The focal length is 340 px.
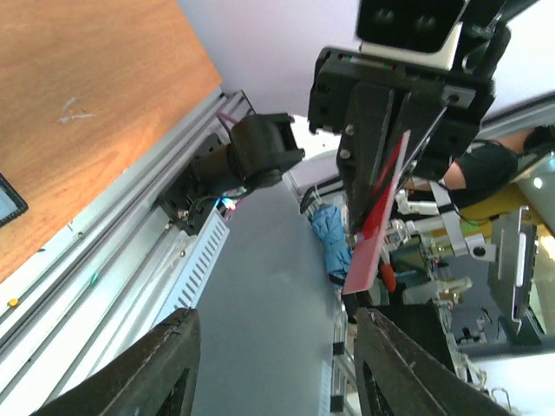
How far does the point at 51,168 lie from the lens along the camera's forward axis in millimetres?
299

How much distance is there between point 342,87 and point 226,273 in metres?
0.341

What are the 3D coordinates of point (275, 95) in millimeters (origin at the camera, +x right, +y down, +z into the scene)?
(1, -236, 729)

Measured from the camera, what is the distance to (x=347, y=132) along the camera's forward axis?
7.91 inches

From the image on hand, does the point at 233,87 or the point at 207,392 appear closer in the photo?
the point at 207,392

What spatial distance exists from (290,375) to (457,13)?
534 mm

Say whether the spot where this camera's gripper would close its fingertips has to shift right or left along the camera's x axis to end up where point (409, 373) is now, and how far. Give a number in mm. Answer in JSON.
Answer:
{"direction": "right", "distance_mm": 24}

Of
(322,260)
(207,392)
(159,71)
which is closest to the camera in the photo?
(207,392)

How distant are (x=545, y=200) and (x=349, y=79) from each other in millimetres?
4076

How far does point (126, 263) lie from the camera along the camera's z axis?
33.7 centimetres

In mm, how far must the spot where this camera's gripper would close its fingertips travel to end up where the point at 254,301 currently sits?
433

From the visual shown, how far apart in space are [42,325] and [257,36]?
592mm

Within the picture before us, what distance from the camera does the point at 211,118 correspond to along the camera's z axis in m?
0.579

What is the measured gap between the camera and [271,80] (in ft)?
2.318

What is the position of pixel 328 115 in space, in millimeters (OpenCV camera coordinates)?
(34, -57, 216)

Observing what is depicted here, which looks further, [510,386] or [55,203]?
[510,386]

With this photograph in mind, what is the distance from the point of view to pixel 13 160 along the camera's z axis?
0.895ft

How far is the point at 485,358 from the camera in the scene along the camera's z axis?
2.894m

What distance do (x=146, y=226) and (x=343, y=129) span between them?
261 mm

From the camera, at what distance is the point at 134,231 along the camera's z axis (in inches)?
14.17

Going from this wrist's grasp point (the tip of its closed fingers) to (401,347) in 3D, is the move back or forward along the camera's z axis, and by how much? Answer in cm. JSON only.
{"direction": "back", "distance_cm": 2.6}

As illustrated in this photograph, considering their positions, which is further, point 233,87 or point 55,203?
point 233,87

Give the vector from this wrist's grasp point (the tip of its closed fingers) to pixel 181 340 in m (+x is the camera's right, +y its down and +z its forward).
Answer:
(-0.024, -0.001, -0.012)

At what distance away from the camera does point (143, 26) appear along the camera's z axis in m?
0.486

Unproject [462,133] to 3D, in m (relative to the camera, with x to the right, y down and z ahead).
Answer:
(0.112, -0.043, 0.201)

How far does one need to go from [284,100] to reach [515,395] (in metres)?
3.282

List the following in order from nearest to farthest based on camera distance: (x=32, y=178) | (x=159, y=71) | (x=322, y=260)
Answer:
(x=32, y=178)
(x=159, y=71)
(x=322, y=260)
